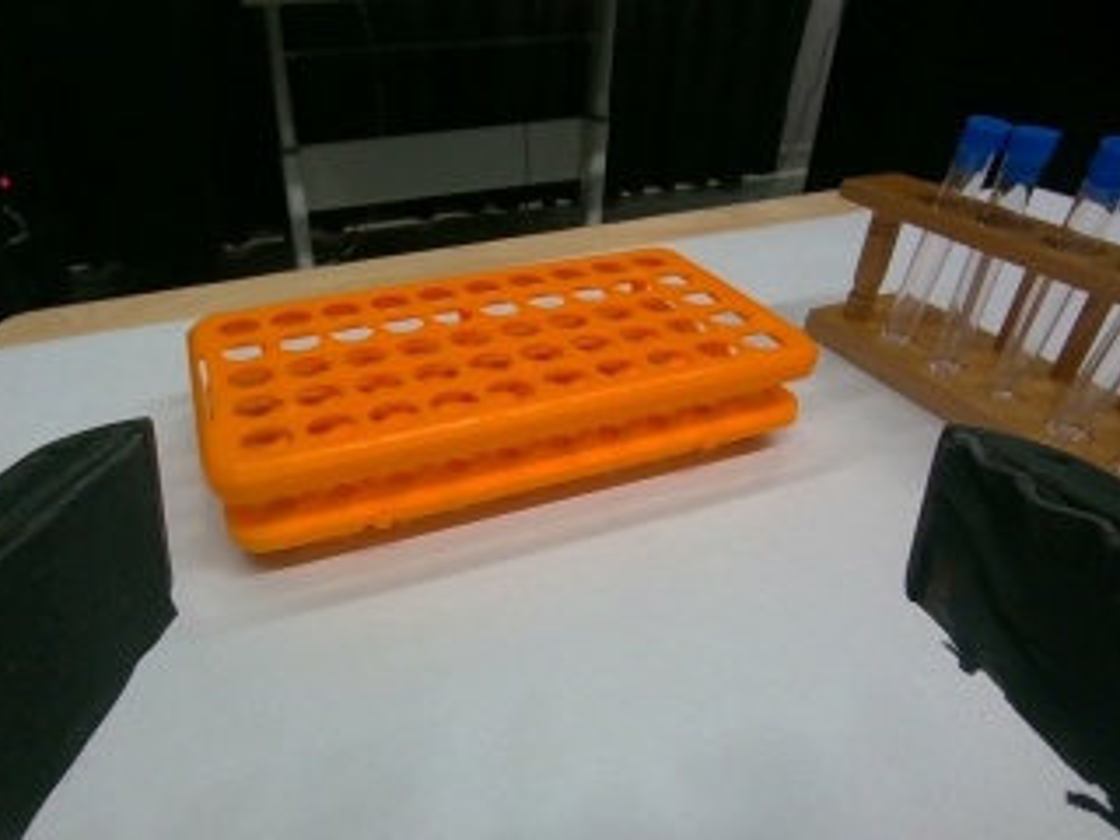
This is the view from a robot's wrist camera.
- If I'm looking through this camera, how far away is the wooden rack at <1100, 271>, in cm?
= 27.8
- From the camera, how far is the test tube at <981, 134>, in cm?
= 31.5
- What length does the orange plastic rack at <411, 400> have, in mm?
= 241
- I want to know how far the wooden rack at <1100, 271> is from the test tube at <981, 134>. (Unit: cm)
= 7.7
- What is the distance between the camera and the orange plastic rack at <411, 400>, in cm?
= 27.9
